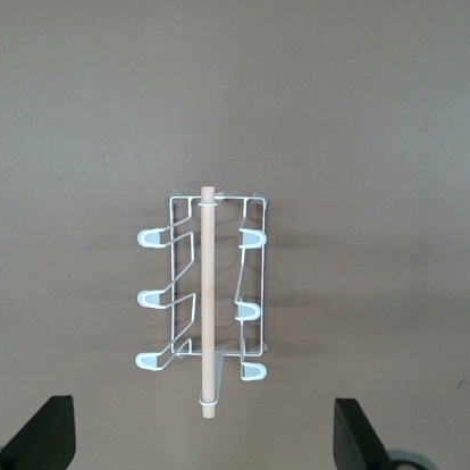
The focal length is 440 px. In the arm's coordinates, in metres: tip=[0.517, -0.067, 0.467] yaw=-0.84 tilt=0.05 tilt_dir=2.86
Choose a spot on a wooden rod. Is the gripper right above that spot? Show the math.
Wooden rod: at (209, 191)
Going straight down, the gripper lands at: (238, 264)
Offset right in the picture ≈ -0.022 m
Offset up in the picture ≈ 0.097 m
Picture right, in the arm's axes = (cos(yaw), sin(yaw)) = (cos(-0.84), sin(-0.84)) = (0.667, -0.745)
Picture up, in the arm's axes = (-sin(yaw), cos(yaw)) = (0.745, 0.667)
Move = offset right × picture right + offset up × picture up = -0.022 × (0.667, -0.745) + 0.097 × (0.745, 0.667) = (0.058, 0.081) m
Goal = tip + move = (0.517, -0.067) + (0.058, 0.081) = (0.575, 0.014) m
Distance to move = √(0.058² + 0.081²) = 0.100 m
Lined up (within 0.02 m)? 0.100 ≥ 0.02, so no
